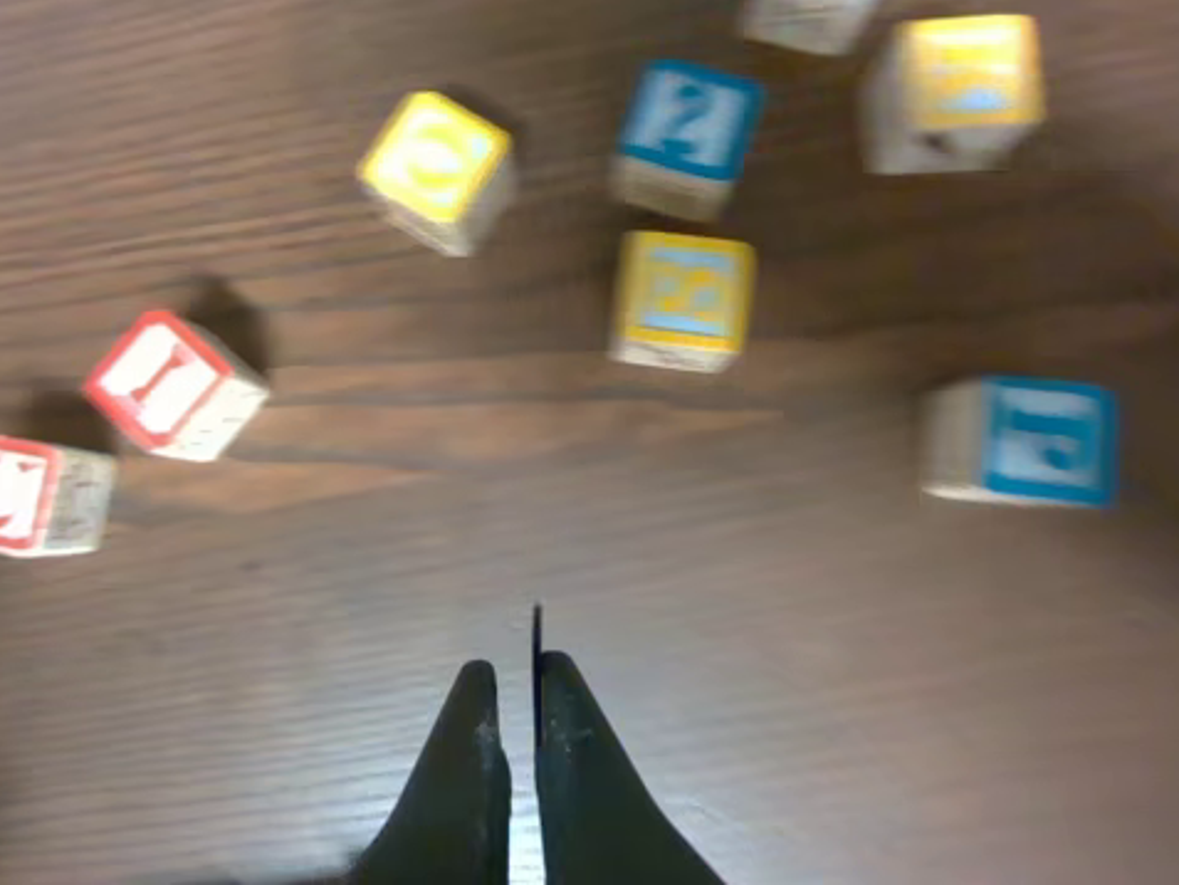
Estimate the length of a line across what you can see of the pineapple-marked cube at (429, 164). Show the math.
Physical size ≈ 4.0 cm
Edges: (382, 134), (501, 210)
Apparent size = sqrt((501 - 382)^2 + (210 - 134)^2) = 141 px
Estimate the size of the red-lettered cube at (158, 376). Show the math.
Physical size ≈ 4.2 cm
Edges: (117, 342), (232, 440)
Apparent size = sqrt((232 - 117)^2 + (440 - 342)^2) = 151 px
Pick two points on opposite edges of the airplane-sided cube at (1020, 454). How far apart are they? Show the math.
Physical size ≈ 3.1 cm
Edges: (1019, 503), (1024, 380)
Apparent size = sqrt((1024 - 1019)^2 + (503 - 380)^2) = 123 px
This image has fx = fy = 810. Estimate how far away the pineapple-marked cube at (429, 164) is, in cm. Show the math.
Distance from the camera = focal length * physical size / apparent size = 810 * 4.0 / 141 = 23.0 cm
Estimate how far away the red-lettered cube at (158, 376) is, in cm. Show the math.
Distance from the camera = focal length * physical size / apparent size = 810 * 4.2 / 151 = 22.5 cm
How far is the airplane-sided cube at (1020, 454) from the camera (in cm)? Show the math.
Distance from the camera = focal length * physical size / apparent size = 810 * 3.1 / 123 = 20.4 cm
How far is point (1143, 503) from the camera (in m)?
0.223
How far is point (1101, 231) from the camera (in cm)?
23.3
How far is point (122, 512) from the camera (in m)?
0.247
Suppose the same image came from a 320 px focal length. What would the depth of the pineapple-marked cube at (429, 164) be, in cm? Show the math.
Distance from the camera = focal length * physical size / apparent size = 320 * 4.0 / 141 = 9.1 cm
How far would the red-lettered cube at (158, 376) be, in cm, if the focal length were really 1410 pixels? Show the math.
Distance from the camera = focal length * physical size / apparent size = 1410 * 4.2 / 151 = 39.2 cm
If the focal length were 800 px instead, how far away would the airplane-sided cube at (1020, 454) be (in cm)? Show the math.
Distance from the camera = focal length * physical size / apparent size = 800 * 3.1 / 123 = 20.2 cm
